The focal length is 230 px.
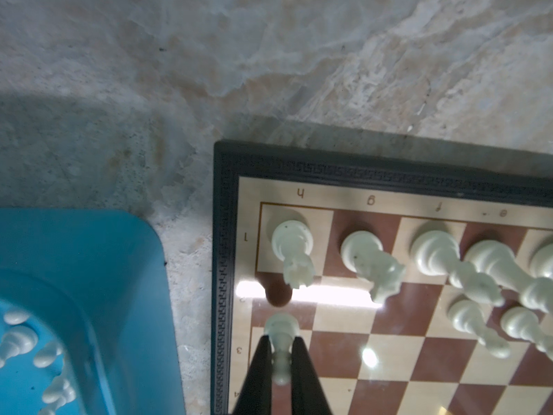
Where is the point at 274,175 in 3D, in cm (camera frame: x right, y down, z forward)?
(-0.1, -1.2, 9.7)

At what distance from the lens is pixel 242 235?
0.340 feet

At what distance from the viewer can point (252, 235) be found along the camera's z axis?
0.104 metres

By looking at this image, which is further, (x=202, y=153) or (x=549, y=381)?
(x=549, y=381)

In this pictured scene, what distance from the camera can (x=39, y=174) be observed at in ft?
0.360

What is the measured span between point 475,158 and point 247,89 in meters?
0.112

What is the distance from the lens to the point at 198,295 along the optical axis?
131mm

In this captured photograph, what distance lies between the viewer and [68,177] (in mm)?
110

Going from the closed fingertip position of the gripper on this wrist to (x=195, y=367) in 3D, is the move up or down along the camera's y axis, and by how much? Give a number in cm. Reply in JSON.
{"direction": "down", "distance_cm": 4.3}

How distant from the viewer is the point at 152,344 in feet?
0.367

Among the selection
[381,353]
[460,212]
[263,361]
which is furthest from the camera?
[381,353]

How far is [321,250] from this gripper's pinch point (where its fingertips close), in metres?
0.043

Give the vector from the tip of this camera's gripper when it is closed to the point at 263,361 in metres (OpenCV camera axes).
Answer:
(-0.004, -0.005, -0.016)

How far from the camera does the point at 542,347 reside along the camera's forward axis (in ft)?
0.348

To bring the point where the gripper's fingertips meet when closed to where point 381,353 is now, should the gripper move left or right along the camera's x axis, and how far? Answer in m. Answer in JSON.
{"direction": "right", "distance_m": 0.058}

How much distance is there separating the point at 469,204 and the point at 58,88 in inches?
7.20

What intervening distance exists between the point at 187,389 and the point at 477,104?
0.727ft

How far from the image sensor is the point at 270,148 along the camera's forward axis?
0.096 metres

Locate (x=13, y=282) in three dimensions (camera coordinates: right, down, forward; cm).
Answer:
(-7.3, 1.9, 6.4)

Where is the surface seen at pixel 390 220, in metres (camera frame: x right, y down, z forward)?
(0.051, 0.006, 0.104)

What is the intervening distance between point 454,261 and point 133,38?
152mm

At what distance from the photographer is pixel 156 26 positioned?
0.308ft

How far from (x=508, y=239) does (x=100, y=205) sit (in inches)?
7.73

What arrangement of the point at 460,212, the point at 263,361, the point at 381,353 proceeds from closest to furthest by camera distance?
the point at 263,361
the point at 460,212
the point at 381,353

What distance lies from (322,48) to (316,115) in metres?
0.024

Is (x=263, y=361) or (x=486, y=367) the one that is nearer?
(x=263, y=361)
